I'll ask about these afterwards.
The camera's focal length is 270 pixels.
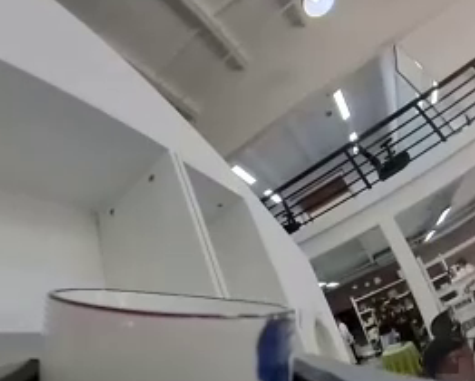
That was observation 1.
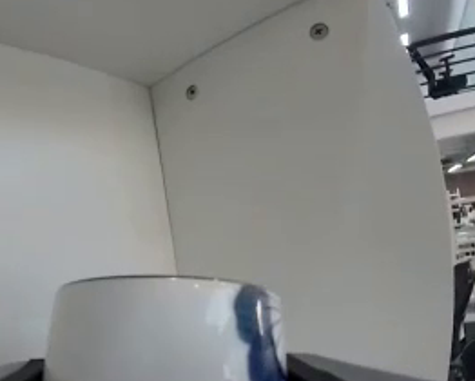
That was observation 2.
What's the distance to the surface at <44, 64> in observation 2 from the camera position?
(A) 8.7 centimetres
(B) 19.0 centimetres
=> (B)
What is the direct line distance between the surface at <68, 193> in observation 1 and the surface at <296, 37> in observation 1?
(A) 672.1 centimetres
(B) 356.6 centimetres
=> (A)
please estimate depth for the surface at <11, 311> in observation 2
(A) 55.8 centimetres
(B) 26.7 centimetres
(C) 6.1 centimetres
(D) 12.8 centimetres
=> (D)
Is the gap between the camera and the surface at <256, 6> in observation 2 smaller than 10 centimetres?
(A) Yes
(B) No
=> (B)
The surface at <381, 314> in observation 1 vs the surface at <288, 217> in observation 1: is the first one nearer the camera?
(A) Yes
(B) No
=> (B)
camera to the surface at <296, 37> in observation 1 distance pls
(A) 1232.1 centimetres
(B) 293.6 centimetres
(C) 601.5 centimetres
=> (C)
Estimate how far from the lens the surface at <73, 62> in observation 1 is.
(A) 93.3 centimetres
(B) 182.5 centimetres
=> (A)
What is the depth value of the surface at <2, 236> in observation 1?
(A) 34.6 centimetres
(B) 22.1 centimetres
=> (A)
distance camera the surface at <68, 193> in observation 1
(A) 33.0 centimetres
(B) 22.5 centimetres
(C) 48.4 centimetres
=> (C)
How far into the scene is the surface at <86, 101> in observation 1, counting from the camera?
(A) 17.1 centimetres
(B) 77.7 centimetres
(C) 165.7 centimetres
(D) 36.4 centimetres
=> (D)
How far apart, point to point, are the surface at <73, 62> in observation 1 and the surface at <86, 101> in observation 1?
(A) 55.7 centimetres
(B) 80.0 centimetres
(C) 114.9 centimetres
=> (B)
